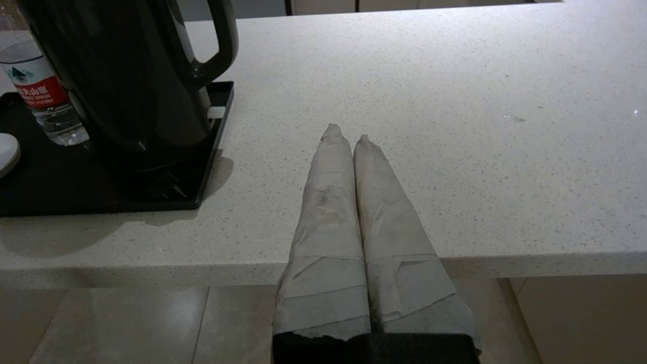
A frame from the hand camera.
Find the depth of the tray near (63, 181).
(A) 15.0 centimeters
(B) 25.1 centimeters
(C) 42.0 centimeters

(C)

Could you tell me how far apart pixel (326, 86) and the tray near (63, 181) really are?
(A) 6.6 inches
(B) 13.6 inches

(B)

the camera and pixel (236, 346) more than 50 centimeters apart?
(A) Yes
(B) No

(A)

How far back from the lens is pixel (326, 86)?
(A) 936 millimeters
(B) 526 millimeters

(B)

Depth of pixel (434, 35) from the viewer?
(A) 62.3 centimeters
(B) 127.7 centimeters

(A)

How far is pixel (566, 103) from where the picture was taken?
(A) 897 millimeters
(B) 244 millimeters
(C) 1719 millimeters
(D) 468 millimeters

(D)

